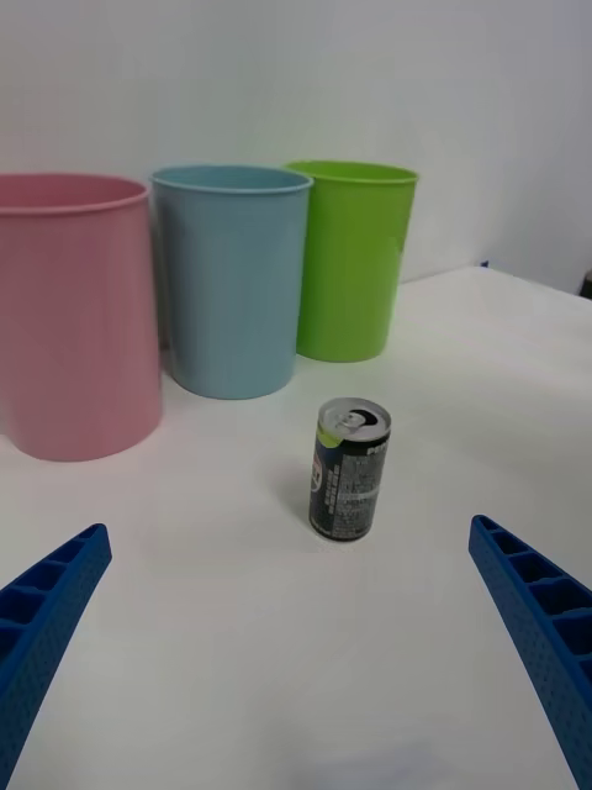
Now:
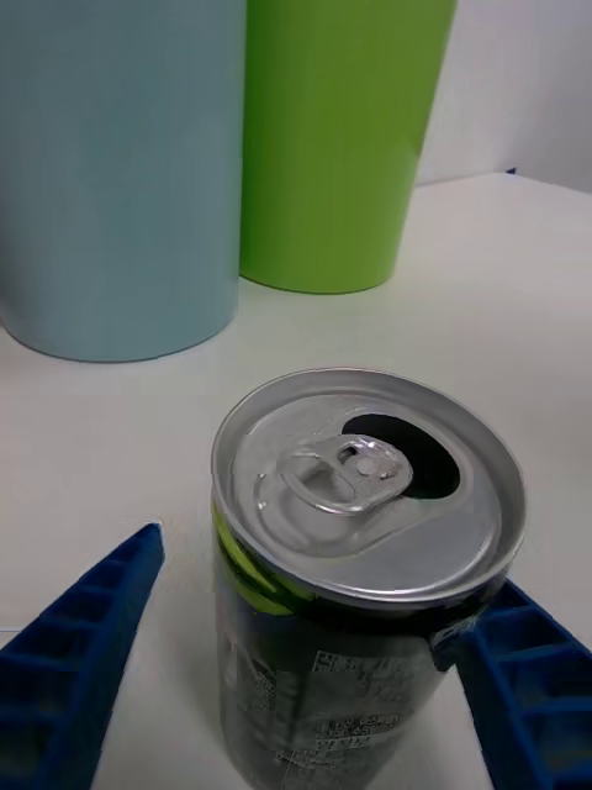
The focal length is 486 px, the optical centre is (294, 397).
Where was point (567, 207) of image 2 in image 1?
[515, 294]
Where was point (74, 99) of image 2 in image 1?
[237, 290]
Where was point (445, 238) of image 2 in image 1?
[422, 322]
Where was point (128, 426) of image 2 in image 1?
[252, 429]
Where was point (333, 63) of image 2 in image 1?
[346, 252]
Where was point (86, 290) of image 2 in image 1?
[230, 366]
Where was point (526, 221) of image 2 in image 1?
[481, 307]
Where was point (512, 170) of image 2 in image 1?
[485, 263]
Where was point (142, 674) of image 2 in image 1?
[277, 509]
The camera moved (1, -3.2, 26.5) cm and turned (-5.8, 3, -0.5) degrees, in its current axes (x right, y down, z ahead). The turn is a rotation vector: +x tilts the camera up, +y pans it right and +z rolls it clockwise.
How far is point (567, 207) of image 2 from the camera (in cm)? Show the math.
Match in image 1: (515, 294)
Lens distortion: small
With the camera's turn undone = (515, 294) rotated by (5.8, -3, 0.5) degrees = (491, 246)
Disparity in x = 491 − 567 = -76 px
Pixels from centre = 491 − 294 = 197 px
Depth = (focal length × move right − pixels from centre × move ahead) ÷ disparity = (486 × 1 − 197 × 26.5) ÷ (-76) = (486 − 5220.5) ÷ (-76) = -4734.5 ÷ (-76) = 62.3 cm
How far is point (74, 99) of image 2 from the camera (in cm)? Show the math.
Match in image 1: (237, 290)
Lens distortion: small
With the camera's turn undone = (237, 290) rotated by (5.8, -3, 0.5) degrees = (210, 235)
Disparity in x = 210 − 74 = 136 px
Pixels from centre = 210 − 294 = -84 px
Depth = (focal length × move right − pixels from centre × move ahead) ÷ disparity = (486 × 1 − (-84) × 26.5) ÷ 136 = (486 − (-2226)) ÷ 136 = 2712 ÷ 136 = 19.9 cm
